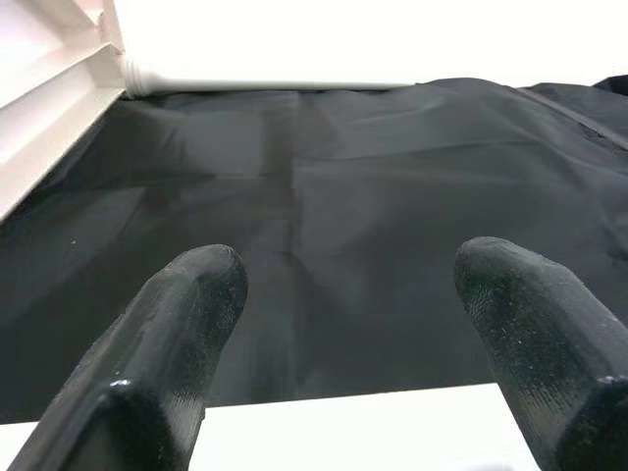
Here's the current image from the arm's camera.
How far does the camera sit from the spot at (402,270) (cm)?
21.5 cm
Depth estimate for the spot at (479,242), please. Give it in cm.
9.7 cm
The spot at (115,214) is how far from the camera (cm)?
27.4 cm
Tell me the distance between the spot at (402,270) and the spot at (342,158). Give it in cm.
15.1 cm
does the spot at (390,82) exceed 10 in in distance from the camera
Yes
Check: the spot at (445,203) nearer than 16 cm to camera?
No
